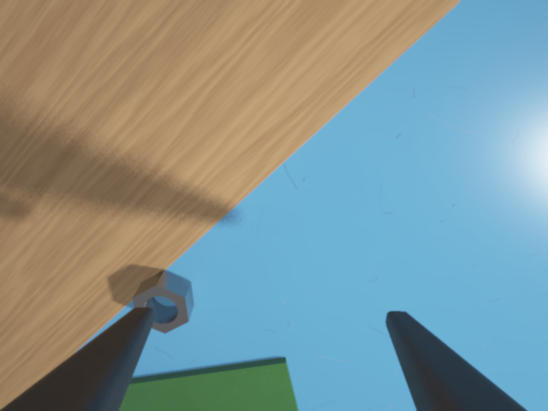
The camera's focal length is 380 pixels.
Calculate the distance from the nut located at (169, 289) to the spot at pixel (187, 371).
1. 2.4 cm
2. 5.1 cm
2. 5.1 cm
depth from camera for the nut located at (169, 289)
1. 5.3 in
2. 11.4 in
1. 5.3 in
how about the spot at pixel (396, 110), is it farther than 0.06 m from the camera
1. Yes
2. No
1. Yes
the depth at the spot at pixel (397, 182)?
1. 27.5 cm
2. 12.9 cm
2. 12.9 cm
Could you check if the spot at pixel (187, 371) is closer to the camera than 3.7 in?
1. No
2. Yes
1. No
